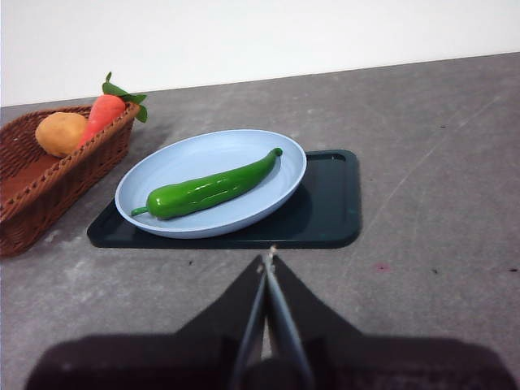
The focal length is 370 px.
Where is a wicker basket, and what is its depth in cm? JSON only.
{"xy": [41, 184], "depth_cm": 34.8}
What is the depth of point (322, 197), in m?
0.364
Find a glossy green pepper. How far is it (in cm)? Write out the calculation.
Position in the image: (171, 201)
Edges: (204, 177), (214, 204)
Size in the image = sqrt((214 - 204)^2 + (204 - 177)^2) = 29 px
Physical size ≈ 2.9 cm
Distance from the camera = focal length * physical size / size in the image = 370 * 2.9 / 29 = 37.0 cm
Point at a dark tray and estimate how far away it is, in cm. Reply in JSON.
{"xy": [320, 217], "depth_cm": 33.7}
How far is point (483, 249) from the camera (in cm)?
27.8
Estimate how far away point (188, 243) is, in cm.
33.2
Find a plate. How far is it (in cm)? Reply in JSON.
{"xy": [210, 153], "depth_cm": 45.4}
